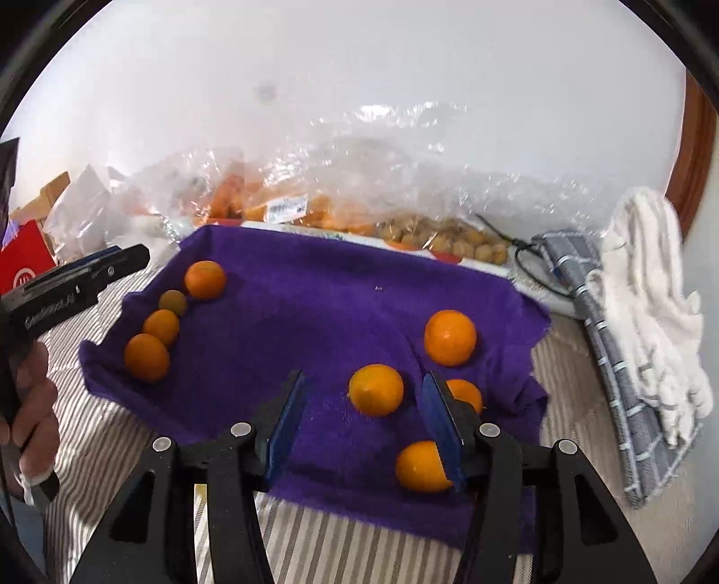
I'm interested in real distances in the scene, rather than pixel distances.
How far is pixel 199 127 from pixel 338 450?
0.504 metres

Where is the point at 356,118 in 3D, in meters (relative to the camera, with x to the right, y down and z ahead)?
(-0.010, -0.229, 0.284)

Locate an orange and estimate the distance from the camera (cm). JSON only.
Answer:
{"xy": [376, 389], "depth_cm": 16.1}

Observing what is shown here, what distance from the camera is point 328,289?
256 millimetres

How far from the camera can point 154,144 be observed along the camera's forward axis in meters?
0.357

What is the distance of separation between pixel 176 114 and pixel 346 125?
1.079 ft

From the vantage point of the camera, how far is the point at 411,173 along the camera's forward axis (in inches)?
11.54

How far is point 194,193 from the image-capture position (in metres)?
0.301

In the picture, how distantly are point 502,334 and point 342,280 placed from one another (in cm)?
15.2

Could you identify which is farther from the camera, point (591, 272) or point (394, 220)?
point (394, 220)

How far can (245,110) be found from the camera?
0.313 meters

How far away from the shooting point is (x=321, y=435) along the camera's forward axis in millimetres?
163

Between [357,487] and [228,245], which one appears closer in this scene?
[357,487]

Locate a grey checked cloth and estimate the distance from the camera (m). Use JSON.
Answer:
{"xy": [584, 305], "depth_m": 0.207}

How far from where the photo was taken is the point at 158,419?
0.124 m

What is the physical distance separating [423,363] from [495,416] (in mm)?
68

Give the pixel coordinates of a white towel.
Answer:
[651, 278]

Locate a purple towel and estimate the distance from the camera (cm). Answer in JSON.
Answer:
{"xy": [314, 305], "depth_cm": 24.1}

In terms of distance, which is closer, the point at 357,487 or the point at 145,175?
the point at 357,487

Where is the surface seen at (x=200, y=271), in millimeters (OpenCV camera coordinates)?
(-152, -32, 223)

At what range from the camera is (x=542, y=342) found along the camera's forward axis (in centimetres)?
23.3
